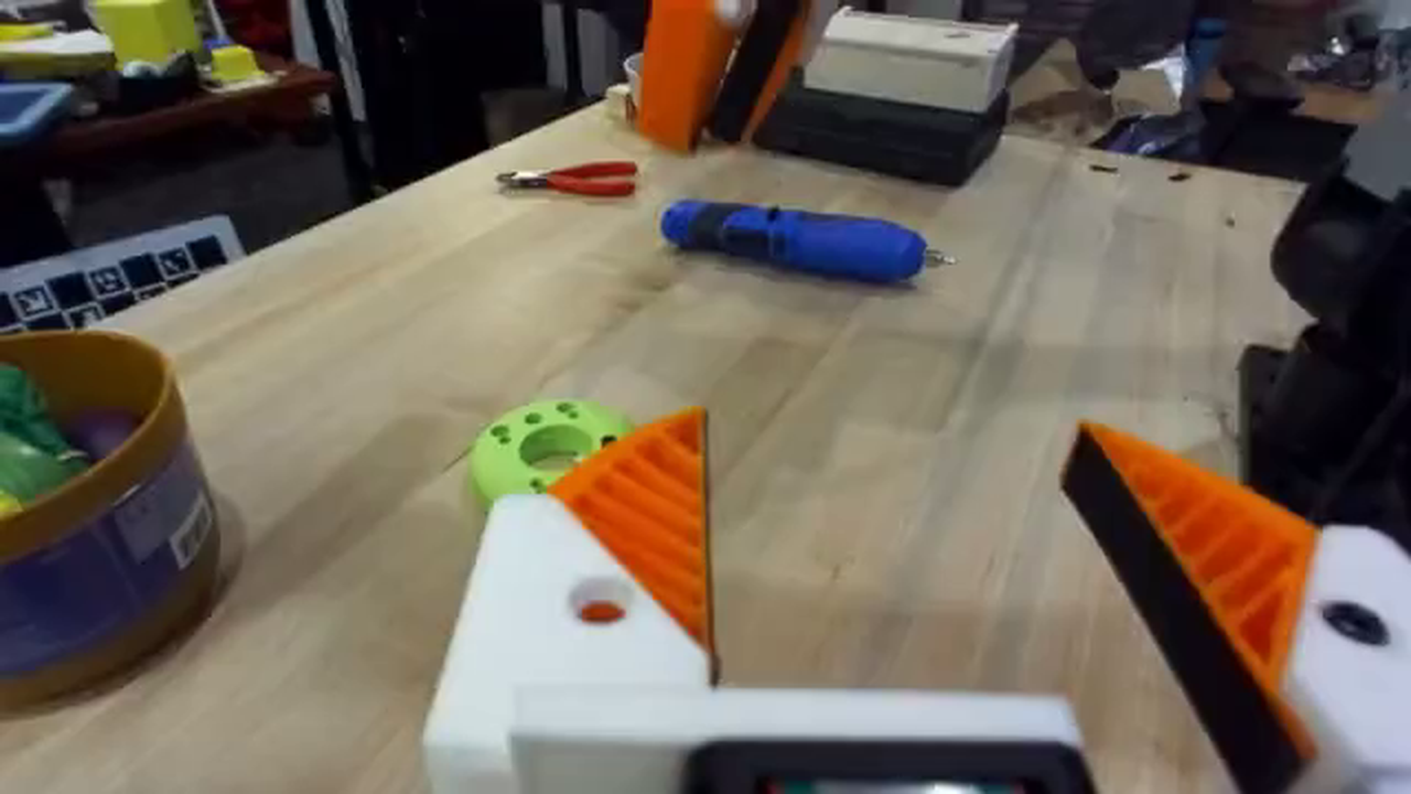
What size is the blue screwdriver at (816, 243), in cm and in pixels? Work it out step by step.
Real size ≈ 23.6 cm
Endpoints: (661, 226), (952, 259)
Size in the image = √((952 − 661)² + (259 − 226)²) = 293 px
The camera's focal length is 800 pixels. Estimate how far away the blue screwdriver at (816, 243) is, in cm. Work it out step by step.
Distance from the camera = focal length × real size / size in the image = 800 × 23.6 / 293 = 64.4 cm
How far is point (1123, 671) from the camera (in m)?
0.338
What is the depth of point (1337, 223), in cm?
37.5
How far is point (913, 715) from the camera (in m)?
0.101
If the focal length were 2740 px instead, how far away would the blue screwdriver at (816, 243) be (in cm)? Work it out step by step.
Distance from the camera = focal length × real size / size in the image = 2740 × 23.6 / 293 = 220.7 cm
